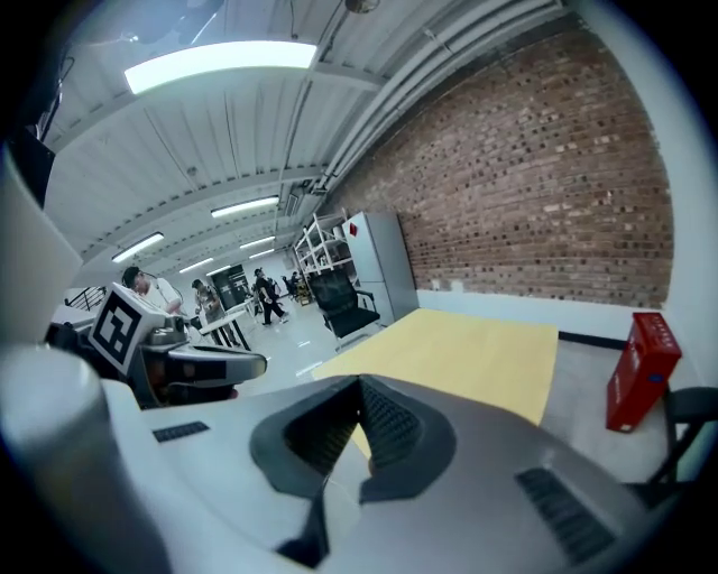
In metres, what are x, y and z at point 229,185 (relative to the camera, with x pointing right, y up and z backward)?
(-1.969, 1.568, -1.882)

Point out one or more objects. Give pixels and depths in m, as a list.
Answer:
- tabletop (472,352): 0.407 m

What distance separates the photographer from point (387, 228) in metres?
1.93

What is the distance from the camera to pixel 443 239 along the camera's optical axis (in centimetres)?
165.6

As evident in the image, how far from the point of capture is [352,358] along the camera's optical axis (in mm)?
575

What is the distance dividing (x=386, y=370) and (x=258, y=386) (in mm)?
2005

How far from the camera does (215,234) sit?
3092mm

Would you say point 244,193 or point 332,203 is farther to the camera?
point 332,203

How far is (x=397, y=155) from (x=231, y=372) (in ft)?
7.61

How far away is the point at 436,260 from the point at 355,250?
1.00 metres

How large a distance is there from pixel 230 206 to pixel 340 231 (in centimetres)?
188.2

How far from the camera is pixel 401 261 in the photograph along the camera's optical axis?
2.06 metres

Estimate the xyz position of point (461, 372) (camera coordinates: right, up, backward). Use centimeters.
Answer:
(24.4, -20.1, -35.7)

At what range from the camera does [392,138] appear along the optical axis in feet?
5.20

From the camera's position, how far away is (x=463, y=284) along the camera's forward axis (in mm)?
1650

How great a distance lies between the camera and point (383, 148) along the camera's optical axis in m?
1.75

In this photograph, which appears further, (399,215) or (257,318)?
(257,318)

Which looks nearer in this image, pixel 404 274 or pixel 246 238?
pixel 404 274
